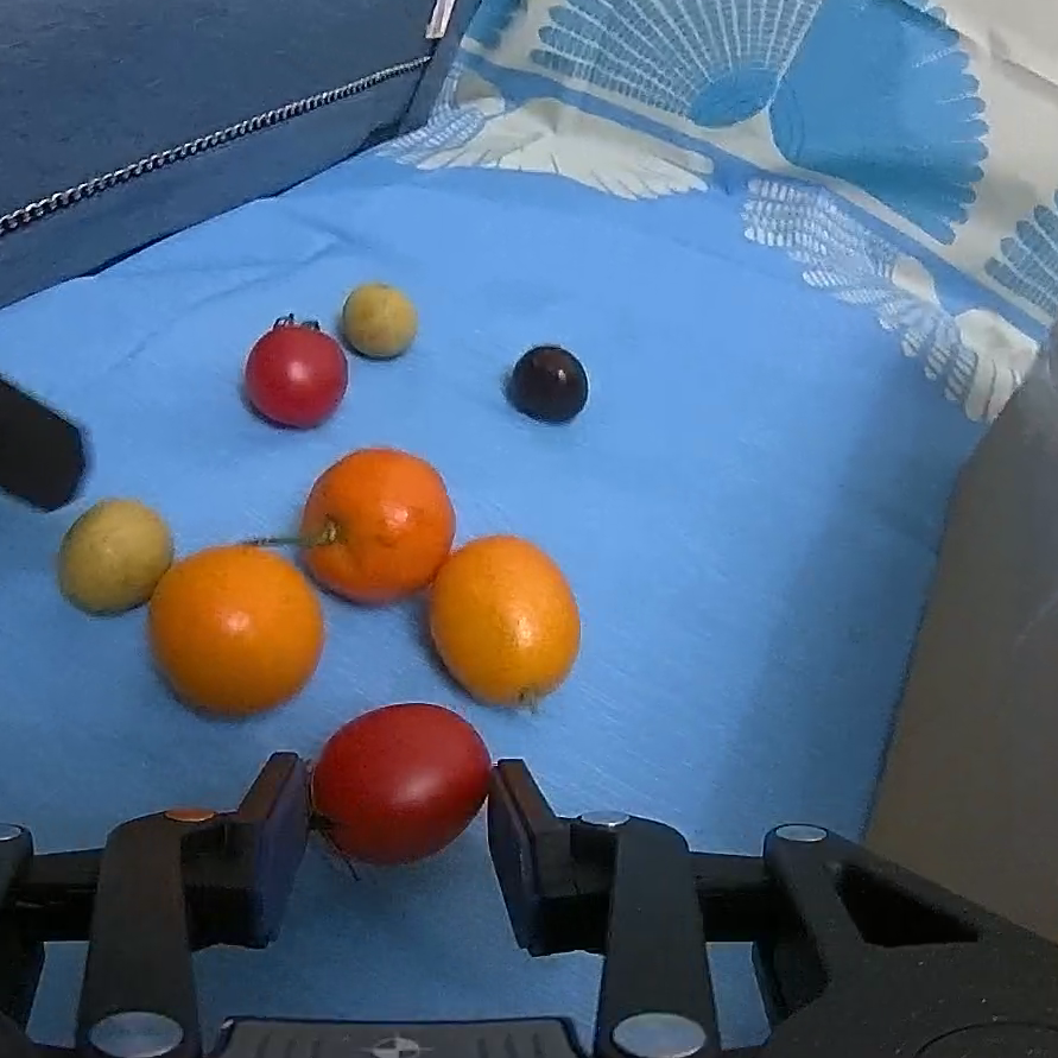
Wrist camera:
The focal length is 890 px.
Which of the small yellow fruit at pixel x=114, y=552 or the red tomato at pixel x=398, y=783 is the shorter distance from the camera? the red tomato
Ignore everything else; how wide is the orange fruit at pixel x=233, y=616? 3.8 centimetres
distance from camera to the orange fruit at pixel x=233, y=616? 18.3 centimetres
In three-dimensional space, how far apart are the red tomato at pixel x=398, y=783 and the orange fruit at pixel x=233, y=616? 6.6 centimetres
